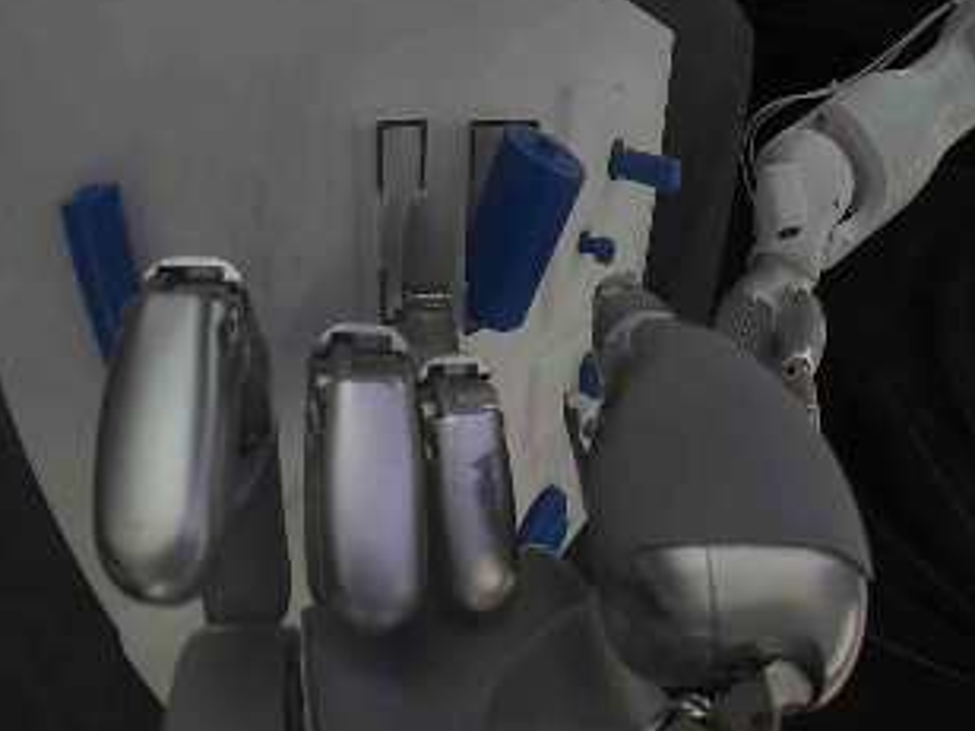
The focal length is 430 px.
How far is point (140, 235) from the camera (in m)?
0.081
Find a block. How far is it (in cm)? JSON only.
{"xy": [514, 219], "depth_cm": 14.5}
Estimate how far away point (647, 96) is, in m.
0.284
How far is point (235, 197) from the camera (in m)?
0.100
